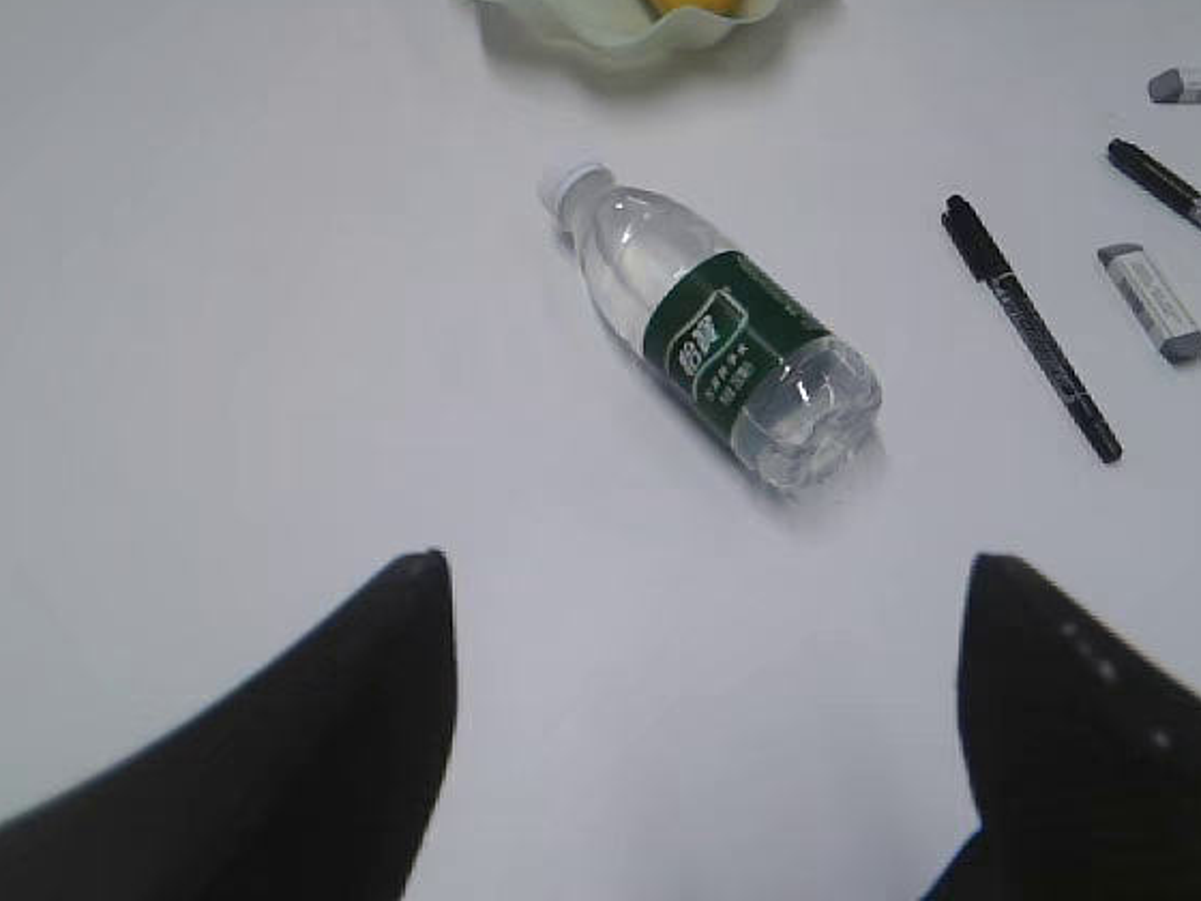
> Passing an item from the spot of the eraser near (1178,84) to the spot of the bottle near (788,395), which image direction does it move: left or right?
Left
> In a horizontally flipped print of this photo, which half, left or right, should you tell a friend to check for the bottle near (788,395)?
Left
